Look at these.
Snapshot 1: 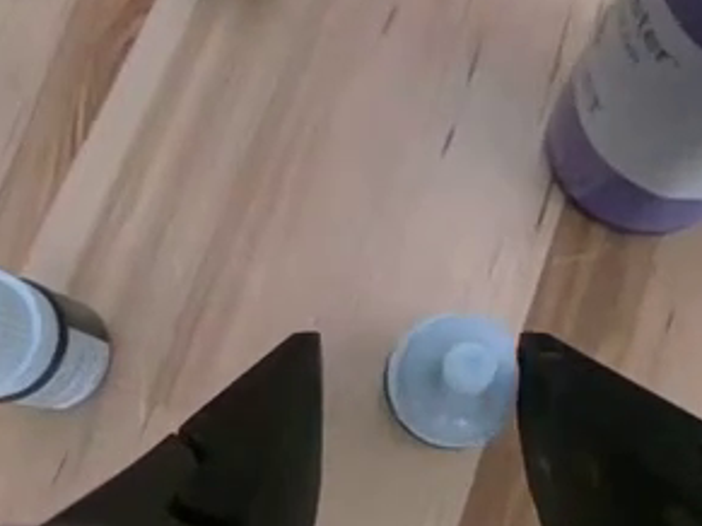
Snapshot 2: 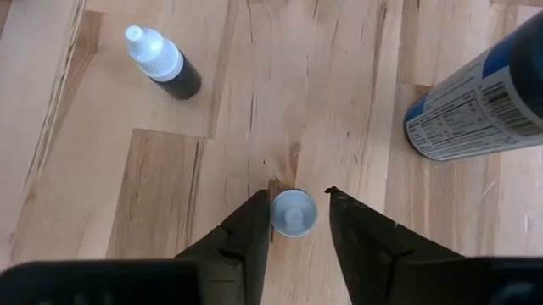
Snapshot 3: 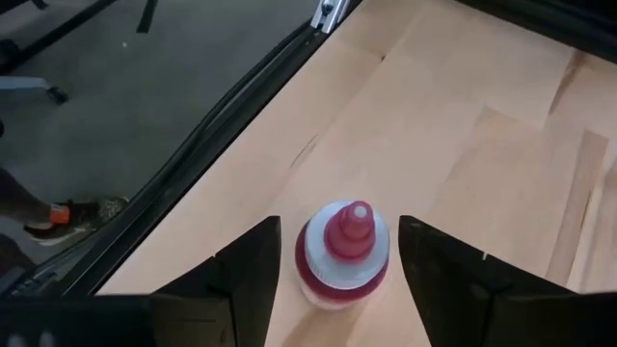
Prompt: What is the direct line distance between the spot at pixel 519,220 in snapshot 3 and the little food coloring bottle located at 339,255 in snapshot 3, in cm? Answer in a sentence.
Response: The little food coloring bottle located at 339,255 in snapshot 3 lies at a distance from the spot at pixel 519,220 in snapshot 3 of about 16.5 cm.

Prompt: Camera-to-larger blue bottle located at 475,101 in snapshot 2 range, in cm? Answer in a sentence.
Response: The distance between the camera and the larger blue bottle located at 475,101 in snapshot 2 comes out to 8.4 cm.

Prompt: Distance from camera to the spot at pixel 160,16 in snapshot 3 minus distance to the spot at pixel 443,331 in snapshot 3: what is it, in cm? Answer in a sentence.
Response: The difference in camera distance, the spot at pixel 160,16 in snapshot 3 minus the spot at pixel 443,331 in snapshot 3, is 136.5 cm.

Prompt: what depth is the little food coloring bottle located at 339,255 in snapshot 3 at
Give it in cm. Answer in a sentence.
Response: Relative to the camera, the little food coloring bottle located at 339,255 in snapshot 3 sits at a depth of 9.2 cm.

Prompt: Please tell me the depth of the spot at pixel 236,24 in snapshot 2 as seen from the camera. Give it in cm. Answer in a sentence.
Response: The spot at pixel 236,24 in snapshot 2 sits 14.8 cm from the camera.

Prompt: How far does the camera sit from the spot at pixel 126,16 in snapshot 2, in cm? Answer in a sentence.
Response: The estimated depth of the spot at pixel 126,16 in snapshot 2 from the camera is 15.2 cm.

